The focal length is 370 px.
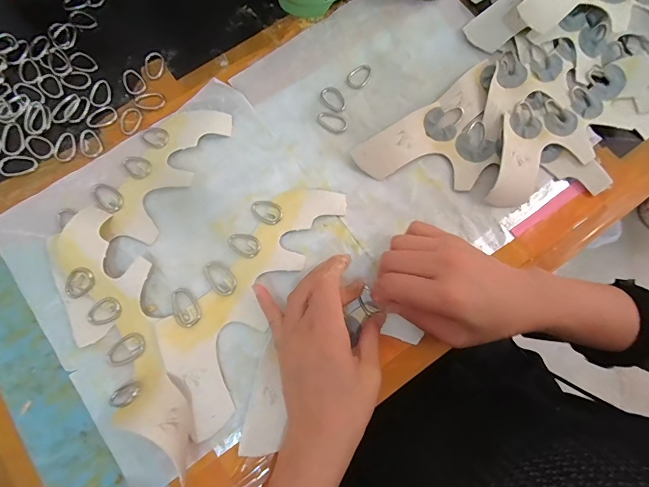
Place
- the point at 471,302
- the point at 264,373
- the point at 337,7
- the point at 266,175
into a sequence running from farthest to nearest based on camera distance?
the point at 337,7 > the point at 266,175 > the point at 264,373 > the point at 471,302

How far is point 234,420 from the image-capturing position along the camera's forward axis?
0.966 feet

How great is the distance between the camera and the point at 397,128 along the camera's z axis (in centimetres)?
33.8

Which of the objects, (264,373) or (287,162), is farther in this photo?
(287,162)

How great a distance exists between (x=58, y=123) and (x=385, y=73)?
32.1 centimetres

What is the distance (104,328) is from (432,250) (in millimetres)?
275

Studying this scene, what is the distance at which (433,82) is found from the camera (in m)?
0.37

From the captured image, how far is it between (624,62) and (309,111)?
0.32 meters

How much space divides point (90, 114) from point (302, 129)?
20.5cm

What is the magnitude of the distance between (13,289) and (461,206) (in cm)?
40.2

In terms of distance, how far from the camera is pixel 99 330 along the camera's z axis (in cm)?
30.8

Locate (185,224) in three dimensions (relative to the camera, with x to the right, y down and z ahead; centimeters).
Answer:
(-12.4, -1.7, 32.9)

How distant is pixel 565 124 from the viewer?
1.172 feet

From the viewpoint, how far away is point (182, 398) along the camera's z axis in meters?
0.28

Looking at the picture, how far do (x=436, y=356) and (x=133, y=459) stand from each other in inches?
10.14

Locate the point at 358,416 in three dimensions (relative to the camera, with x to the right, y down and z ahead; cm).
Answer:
(2.3, 11.6, 24.9)

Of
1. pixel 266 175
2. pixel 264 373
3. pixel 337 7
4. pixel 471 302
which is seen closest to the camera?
pixel 471 302

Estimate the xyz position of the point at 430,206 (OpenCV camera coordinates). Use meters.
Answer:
(0.098, -0.034, 0.342)

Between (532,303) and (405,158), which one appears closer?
(532,303)

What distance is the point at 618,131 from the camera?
0.36 metres

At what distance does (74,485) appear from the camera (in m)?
0.28

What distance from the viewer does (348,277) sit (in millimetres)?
325

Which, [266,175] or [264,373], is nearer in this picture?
[264,373]
